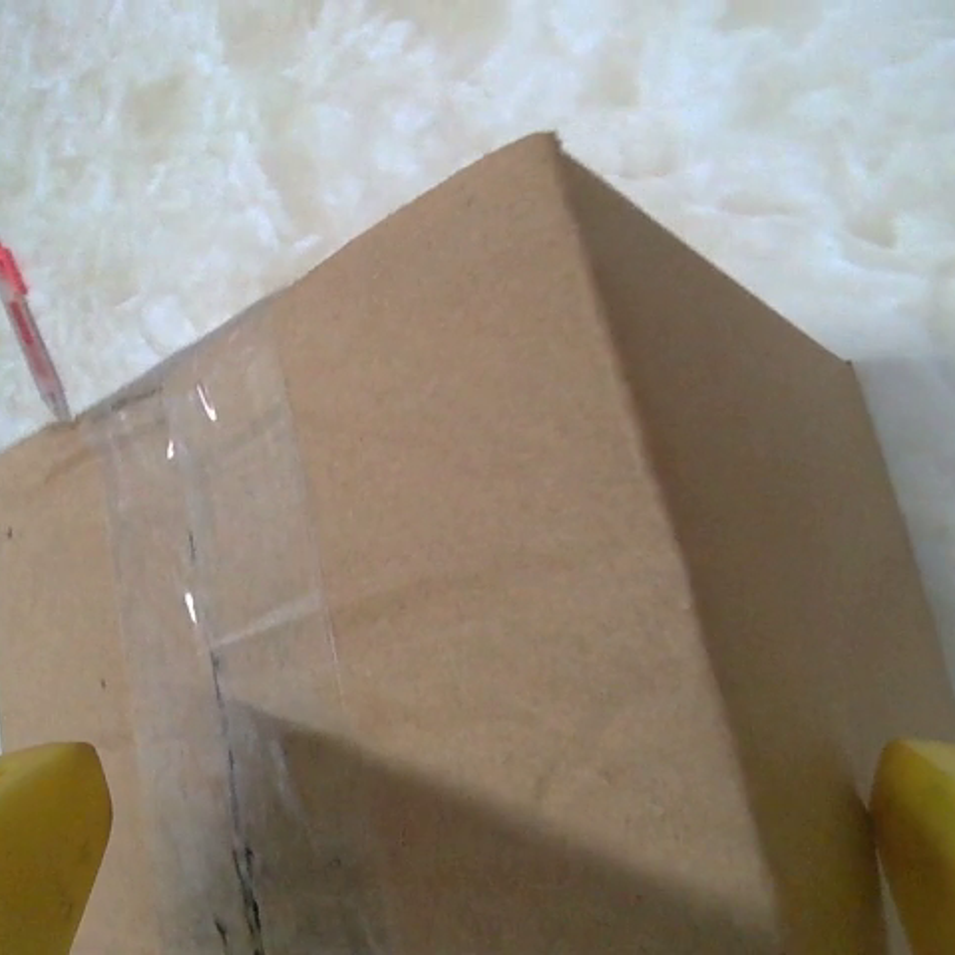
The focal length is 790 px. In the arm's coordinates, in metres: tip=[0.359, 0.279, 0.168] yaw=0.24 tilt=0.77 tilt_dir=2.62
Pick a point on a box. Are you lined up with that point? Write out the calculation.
Box: at (484, 599)
Going straight down, the gripper lands at: (489, 781)
Gap right in the image ≈ 0.006 m
Gap up in the image ≈ 0.022 m
Image right, in the arm's axes = (cos(yaw), sin(yaw)) = (cos(0.24), sin(0.24)) = (0.971, 0.238)
Image up, in the arm's axes = (-sin(yaw), cos(yaw)) = (-0.238, 0.971)
Move = gap right · image right + gap up · image up = 0.006 · (0.971, 0.238) + 0.022 · (-0.238, 0.971) = (0.001, 0.023) m
Target = tip + move = (0.359, 0.279) + (0.001, 0.023) = (0.360, 0.302) m
Length of the move = √(0.001² + 0.023²) = 0.023 m
Lined up (within 0.02 m)? 0.023 ≥ 0.02, so no
